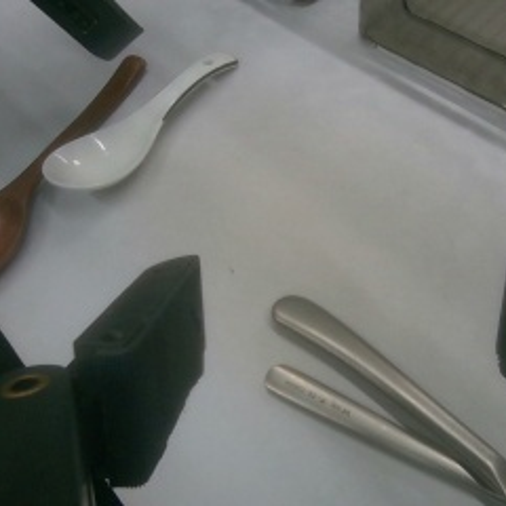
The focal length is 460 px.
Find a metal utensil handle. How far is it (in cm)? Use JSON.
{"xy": [292, 384], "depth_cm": 19.1}
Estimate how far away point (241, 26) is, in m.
0.31
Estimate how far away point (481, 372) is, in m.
0.19
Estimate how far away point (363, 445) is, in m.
0.18
